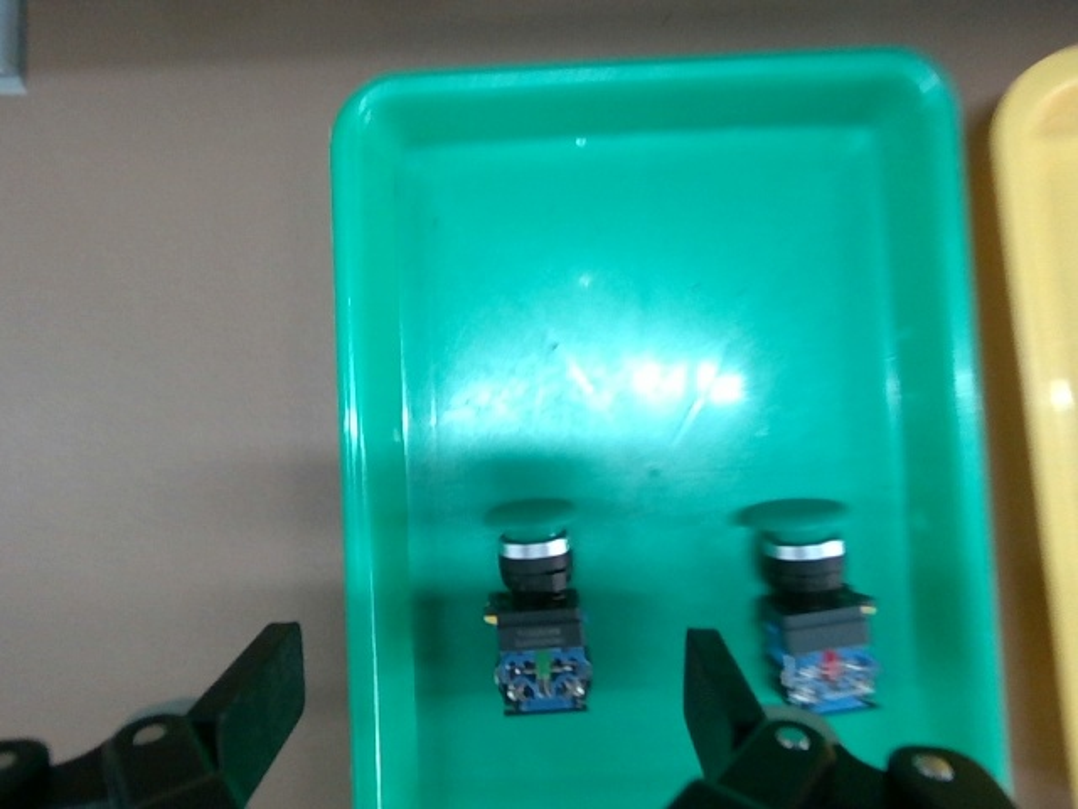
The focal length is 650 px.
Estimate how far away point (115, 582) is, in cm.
28.0
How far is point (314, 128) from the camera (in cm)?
28.9
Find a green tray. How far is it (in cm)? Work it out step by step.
Position in the image: (657, 294)
Opposite edges: (342, 450), (978, 418)
Apparent size = √((978 − 342)² + (450 − 418)²) = 637 px
Actual size ≈ 25.2 cm
Depth = focal length × actual size ÷ apparent size = 650 × 25.2 ÷ 637 = 25.7 cm
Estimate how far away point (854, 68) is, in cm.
26.3
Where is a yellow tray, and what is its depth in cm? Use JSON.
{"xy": [1035, 130], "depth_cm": 25.8}
